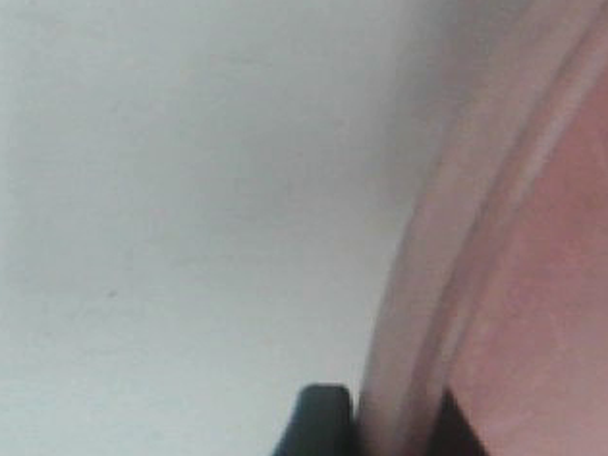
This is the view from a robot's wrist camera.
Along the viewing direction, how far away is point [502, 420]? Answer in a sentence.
Point [502, 420] appears at a camera distance of 0.118 meters.

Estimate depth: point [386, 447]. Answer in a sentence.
The camera sees point [386, 447] at a depth of 0.101 meters.

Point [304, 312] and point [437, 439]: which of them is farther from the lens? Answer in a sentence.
For point [304, 312] versus point [437, 439], the deeper object is point [304, 312].

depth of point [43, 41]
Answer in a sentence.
The camera is separated from point [43, 41] by 0.154 meters.

